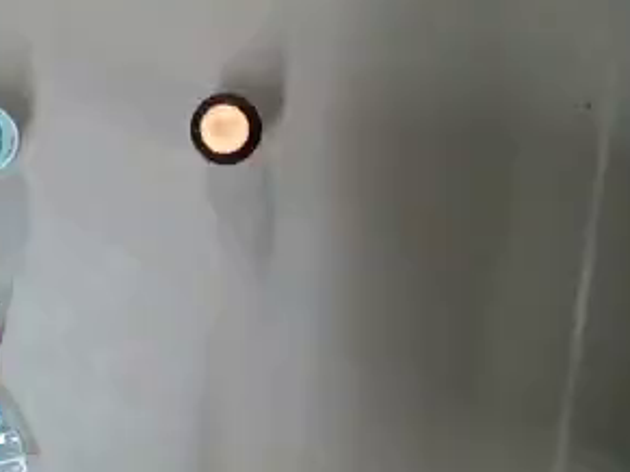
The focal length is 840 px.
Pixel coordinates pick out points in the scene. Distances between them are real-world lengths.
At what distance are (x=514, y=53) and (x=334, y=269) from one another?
0.645ft

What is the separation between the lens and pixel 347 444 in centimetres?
62.2

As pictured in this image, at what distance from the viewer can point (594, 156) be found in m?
0.616

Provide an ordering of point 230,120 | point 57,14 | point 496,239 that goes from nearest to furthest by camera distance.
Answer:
point 230,120 < point 57,14 < point 496,239

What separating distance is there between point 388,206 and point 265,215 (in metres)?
0.088

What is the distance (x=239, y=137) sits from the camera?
0.498 metres

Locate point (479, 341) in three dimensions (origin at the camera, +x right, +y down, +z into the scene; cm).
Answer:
(11.8, 7.6, 62.2)

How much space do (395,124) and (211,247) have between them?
0.157 metres

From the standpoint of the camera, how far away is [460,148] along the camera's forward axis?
1.993 ft

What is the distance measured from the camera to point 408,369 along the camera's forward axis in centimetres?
62.0

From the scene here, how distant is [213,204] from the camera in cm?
59.7

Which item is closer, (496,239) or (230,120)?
(230,120)

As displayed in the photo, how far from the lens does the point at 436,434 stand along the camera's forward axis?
626mm

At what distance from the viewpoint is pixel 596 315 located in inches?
24.69

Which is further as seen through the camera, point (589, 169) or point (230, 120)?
point (589, 169)

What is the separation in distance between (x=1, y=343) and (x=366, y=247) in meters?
0.275

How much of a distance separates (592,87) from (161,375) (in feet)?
1.209

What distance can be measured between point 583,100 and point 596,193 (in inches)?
2.62

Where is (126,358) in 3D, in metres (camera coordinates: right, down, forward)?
(-0.138, 0.089, 0.602)

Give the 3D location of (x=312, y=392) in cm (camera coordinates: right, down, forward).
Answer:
(-0.2, 11.5, 61.6)

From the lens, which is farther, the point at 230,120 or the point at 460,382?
the point at 460,382

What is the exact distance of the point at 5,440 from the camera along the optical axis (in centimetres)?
59.8

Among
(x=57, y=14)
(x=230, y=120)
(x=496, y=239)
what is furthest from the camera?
(x=496, y=239)
